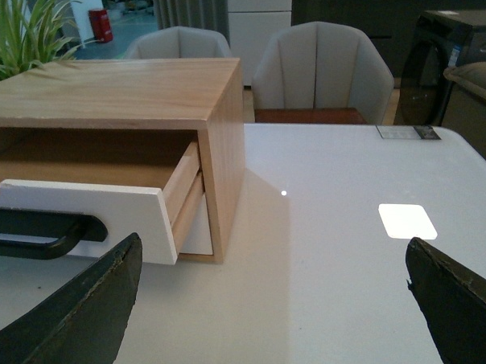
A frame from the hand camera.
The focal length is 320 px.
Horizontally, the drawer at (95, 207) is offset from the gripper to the left.
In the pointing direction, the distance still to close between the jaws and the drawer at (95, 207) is 5.3 in.
